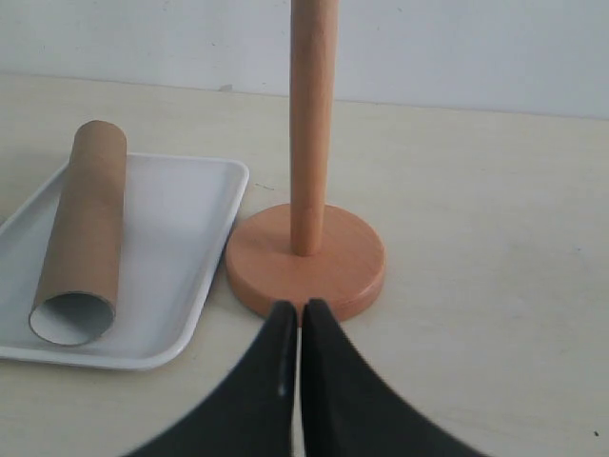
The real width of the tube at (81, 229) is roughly 5.3 centimeters.
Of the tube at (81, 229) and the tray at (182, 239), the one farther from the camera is the tray.
